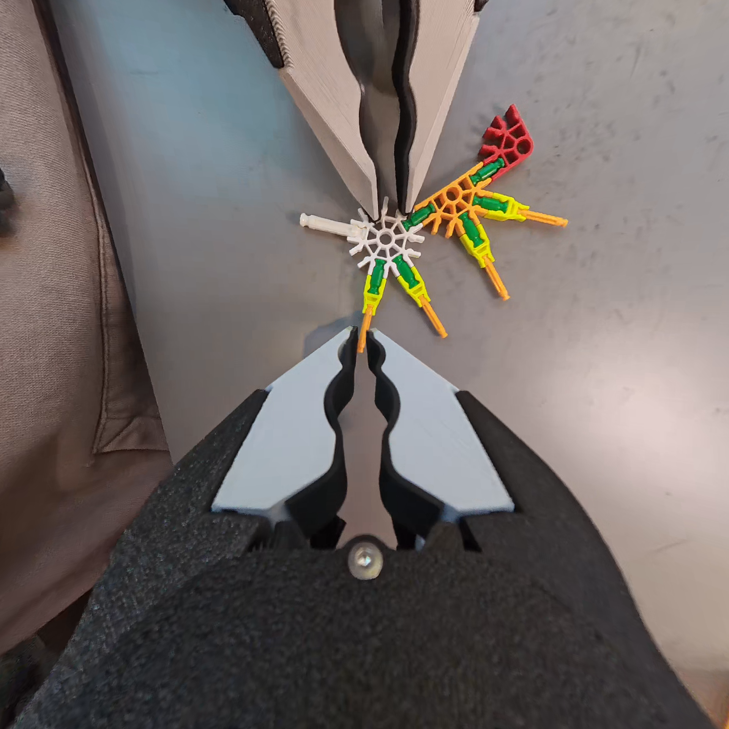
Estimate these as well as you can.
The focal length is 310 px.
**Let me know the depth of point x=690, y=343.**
It's 0.164 metres away.

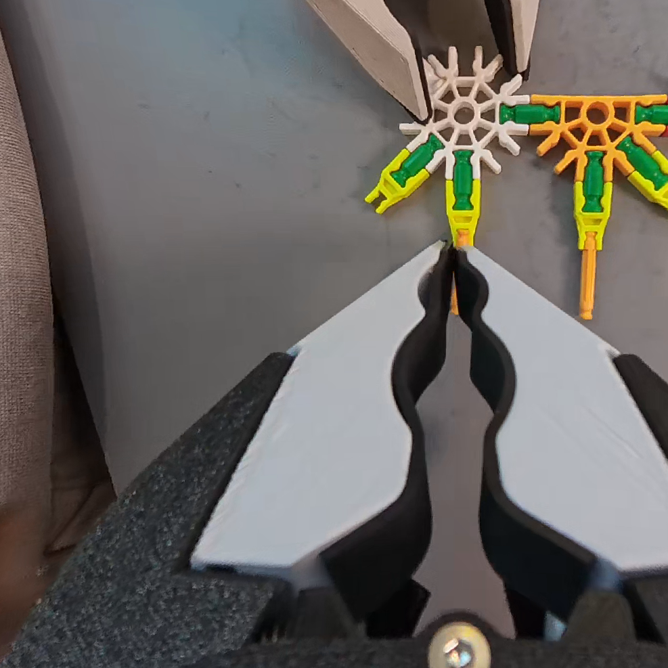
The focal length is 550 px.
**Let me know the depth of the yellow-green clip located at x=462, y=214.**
It's 0.154 metres away.

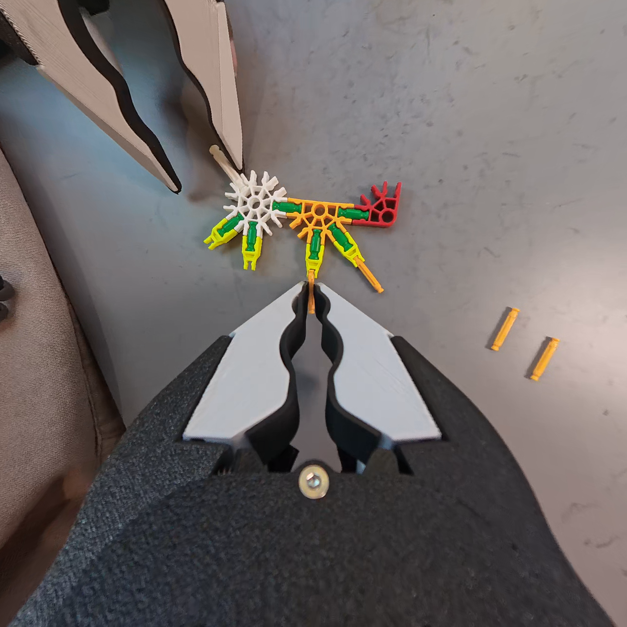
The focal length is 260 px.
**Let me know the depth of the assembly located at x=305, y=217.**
It's 0.151 metres away.

